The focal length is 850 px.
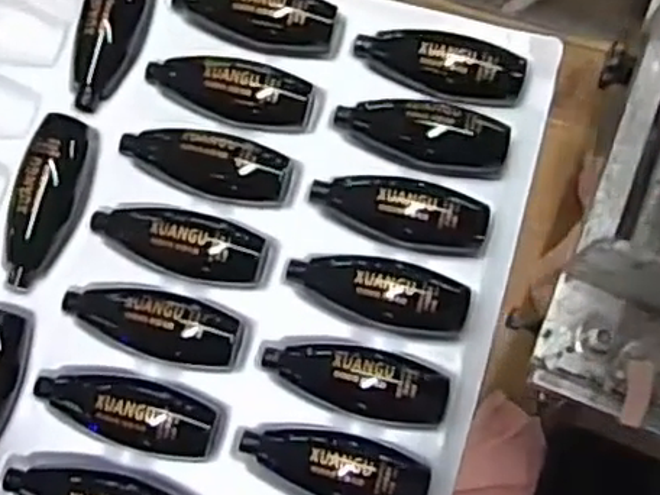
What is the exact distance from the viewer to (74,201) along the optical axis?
0.492 m

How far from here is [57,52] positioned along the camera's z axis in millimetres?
526

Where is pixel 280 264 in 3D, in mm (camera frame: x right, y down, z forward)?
(-30, 10, 492)

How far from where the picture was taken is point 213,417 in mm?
464

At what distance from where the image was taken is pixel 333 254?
0.494m

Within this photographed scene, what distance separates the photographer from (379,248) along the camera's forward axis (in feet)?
1.636

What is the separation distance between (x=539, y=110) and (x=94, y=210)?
0.893ft

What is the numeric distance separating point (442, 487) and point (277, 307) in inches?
5.30

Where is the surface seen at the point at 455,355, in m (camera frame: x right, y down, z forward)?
(0.069, 0.061, 0.476)

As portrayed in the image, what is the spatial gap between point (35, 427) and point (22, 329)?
56 millimetres

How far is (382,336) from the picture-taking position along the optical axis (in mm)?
483

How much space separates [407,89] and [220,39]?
0.120 meters

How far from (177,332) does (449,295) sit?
0.155 meters

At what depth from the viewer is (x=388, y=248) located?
0.500 meters

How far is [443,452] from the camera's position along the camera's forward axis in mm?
461

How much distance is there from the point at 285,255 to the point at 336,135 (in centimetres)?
8.3

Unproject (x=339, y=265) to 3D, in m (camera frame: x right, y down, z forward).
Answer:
(0.004, 0.011, 0.493)

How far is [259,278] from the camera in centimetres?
48.7
